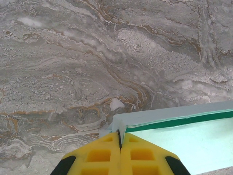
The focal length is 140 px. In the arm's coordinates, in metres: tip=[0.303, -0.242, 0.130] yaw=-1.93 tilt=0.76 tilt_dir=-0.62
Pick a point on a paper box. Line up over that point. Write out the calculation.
Paper box: at (182, 142)
Spot straight below the gripper: (100, 135)
Offset right in the picture ≈ 0.065 m
Offset up in the picture ≈ -0.003 m
Picture right, in the arm's axes = (cos(yaw), sin(yaw)) = (cos(-1.93), sin(-1.93)) = (-0.352, -0.936)
Picture up, in the arm's axes = (-sin(yaw), cos(yaw)) = (0.936, -0.352)
Move = offset right × picture right + offset up × picture up = 0.065 × (-0.352, -0.936) + (-0.003) × (0.936, -0.352) = (-0.026, -0.060) m
Target = tip + move = (0.303, -0.242) + (-0.026, -0.060) = (0.277, -0.302) m
Distance to move = √((-0.026)² + (-0.060)²) = 0.065 m
Lined up before the move (within 0.02 m)? 0.065 ≥ 0.02, so no
